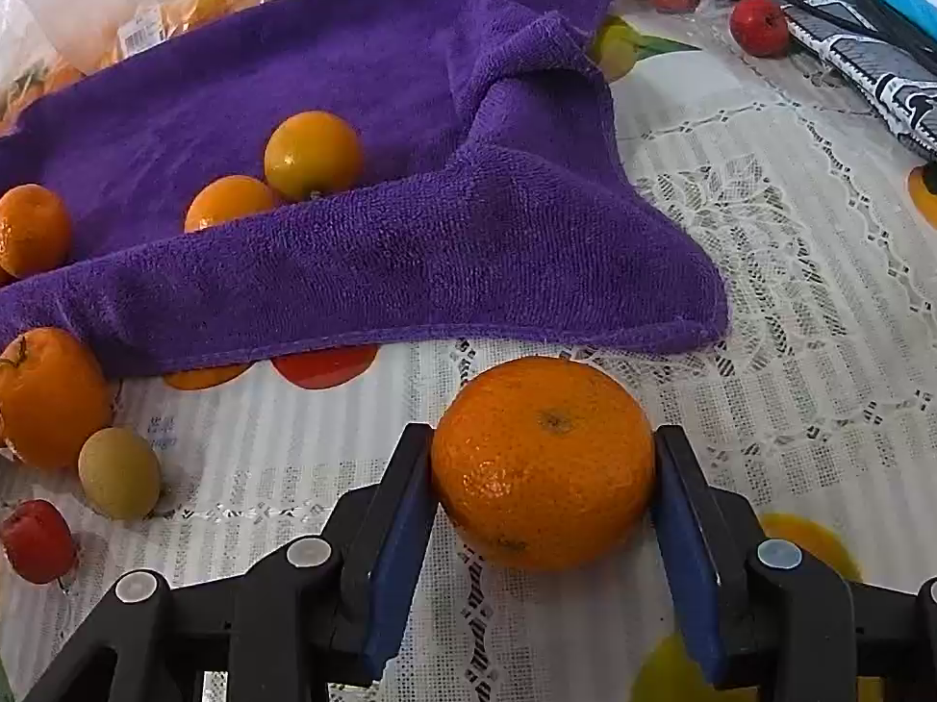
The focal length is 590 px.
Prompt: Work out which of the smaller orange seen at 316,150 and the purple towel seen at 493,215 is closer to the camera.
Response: The purple towel is nearer.

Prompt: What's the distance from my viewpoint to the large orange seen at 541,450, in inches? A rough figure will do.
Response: It's about 4 inches away.

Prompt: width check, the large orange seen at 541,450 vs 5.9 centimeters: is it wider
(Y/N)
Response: N

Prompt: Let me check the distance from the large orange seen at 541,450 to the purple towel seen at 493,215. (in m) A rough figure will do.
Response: That's roughly 0.06 meters.

